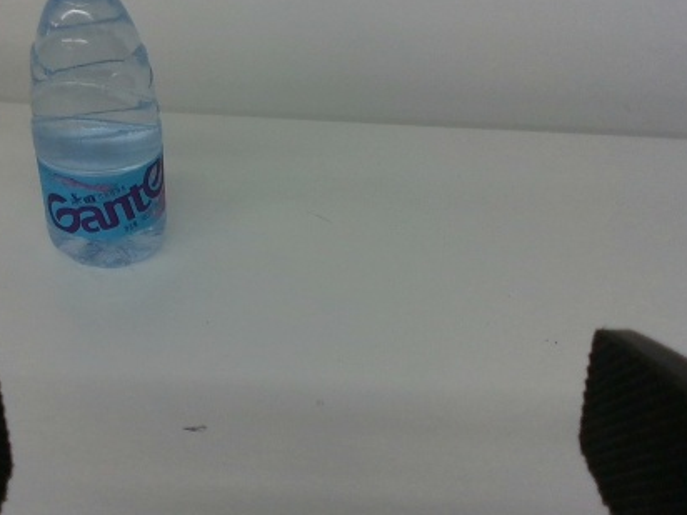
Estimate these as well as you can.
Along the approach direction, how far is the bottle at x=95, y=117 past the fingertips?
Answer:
25.9 centimeters
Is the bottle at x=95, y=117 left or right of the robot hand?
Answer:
left
